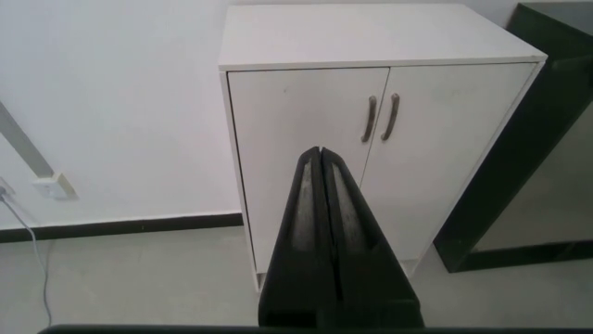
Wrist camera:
1. Quick one: depth of the spot at (x=159, y=300) (cm)?
Its depth is about 110.1 centimeters.
2. Range to the spot at (x=510, y=160) (cm)?
The camera is 84.1 centimeters from the spot at (x=510, y=160).
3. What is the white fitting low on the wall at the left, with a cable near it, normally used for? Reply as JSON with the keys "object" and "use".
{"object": "wall outlet", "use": "plugging in cables"}
4. Which one is closer up, the spot at (x=431, y=167) or the spot at (x=202, y=189)?
The spot at (x=431, y=167) is closer.
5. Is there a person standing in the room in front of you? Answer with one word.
No
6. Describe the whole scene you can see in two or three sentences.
A white two-door cabinet with curved handles stands against a pale wall with a dark baseboard, on a light grey floor. A dark-framed piece stands to its right, and a wall outlet with a cable is on the left. Your dark gripper reaches up from the bottom of the view, in front of the cabinet.
7. Work out how far the cabinet near (x=371, y=138) is from the camera's viewpoint. Report lengths in cm.
63.3 centimeters from the camera.
